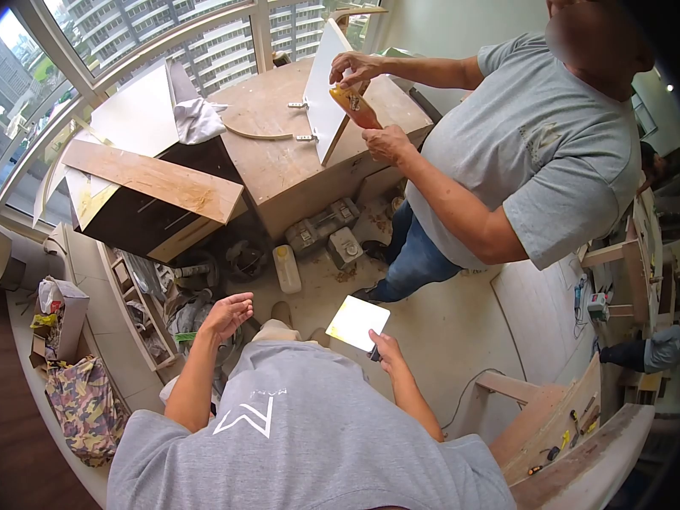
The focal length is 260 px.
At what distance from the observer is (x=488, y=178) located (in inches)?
15.51

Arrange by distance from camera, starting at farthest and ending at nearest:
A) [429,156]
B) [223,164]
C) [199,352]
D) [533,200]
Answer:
[223,164]
[429,156]
[199,352]
[533,200]

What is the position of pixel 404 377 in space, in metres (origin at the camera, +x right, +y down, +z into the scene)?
(0.150, 0.270, 0.527)

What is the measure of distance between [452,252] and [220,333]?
594 millimetres

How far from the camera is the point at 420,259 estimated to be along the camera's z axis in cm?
76.5

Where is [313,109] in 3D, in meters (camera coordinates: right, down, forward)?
(-0.085, -0.524, 0.834)

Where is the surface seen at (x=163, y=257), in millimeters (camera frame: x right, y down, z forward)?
(-801, 1, 995)

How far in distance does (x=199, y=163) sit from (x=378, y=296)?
99.6 cm

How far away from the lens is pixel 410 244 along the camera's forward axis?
0.798 metres

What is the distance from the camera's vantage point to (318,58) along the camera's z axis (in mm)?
716

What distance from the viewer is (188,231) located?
3.226ft

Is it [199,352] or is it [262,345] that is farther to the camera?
[262,345]

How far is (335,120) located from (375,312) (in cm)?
62.8

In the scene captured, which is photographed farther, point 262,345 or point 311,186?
point 311,186

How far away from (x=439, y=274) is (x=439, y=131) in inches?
17.11

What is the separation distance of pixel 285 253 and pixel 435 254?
68.1 centimetres

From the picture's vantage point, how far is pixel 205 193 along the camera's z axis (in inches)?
21.50

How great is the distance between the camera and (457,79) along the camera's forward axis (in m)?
0.483

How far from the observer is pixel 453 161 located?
443mm

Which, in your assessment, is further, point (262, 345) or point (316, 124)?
point (316, 124)

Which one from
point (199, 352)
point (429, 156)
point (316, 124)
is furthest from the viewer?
point (316, 124)

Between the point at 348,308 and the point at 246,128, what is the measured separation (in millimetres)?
730

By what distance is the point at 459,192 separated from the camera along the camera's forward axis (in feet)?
1.352
